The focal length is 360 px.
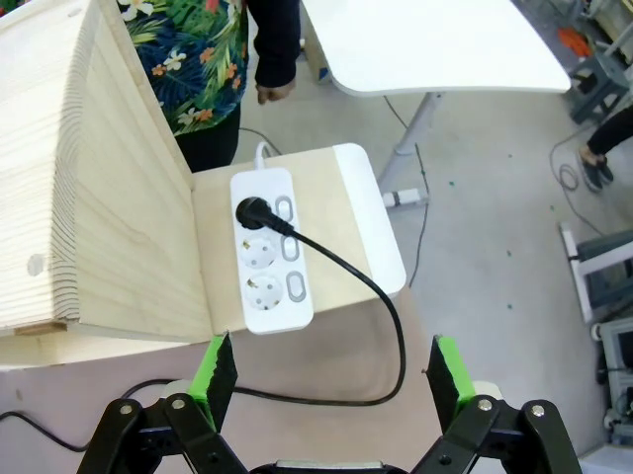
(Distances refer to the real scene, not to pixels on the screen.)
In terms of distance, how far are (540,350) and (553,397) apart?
242mm

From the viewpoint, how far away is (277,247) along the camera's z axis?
0.36 meters

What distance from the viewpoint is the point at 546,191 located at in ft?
5.25

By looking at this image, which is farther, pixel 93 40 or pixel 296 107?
pixel 296 107

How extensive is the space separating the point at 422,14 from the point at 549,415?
0.83 meters

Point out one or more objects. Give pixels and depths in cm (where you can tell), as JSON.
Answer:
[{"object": "white side table", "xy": [434, 44], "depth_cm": 62.9}, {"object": "cable", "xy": [396, 318]}, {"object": "power strip", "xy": [270, 266], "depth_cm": 35.5}]

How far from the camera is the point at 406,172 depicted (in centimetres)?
153.7

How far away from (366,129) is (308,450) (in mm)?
1471

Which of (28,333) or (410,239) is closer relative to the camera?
(28,333)

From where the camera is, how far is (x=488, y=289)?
1400 millimetres

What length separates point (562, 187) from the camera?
1.63 meters

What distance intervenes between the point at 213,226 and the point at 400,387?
29.6 cm

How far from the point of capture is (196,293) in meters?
0.33

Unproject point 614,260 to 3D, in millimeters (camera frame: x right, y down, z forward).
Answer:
(1314, 65, 1192)

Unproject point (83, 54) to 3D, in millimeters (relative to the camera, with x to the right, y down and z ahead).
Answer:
(-115, -94, 132)

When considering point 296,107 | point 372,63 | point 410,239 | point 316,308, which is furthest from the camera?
point 296,107

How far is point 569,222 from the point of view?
156.2cm

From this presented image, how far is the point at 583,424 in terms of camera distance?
1228 millimetres
